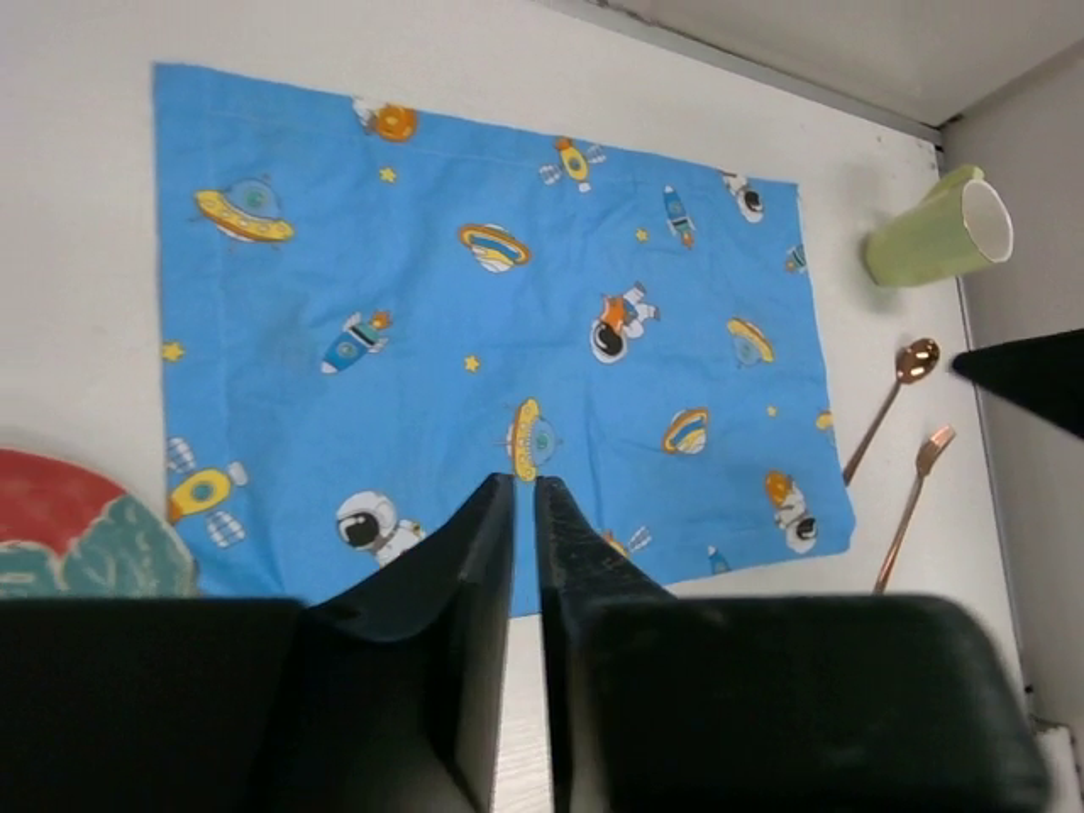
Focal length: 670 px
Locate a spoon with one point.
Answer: (917, 359)
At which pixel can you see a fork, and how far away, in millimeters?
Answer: (915, 500), 674 millimetres
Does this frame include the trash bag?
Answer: no
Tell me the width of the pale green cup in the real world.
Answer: 80 millimetres
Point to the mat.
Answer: (492, 322)
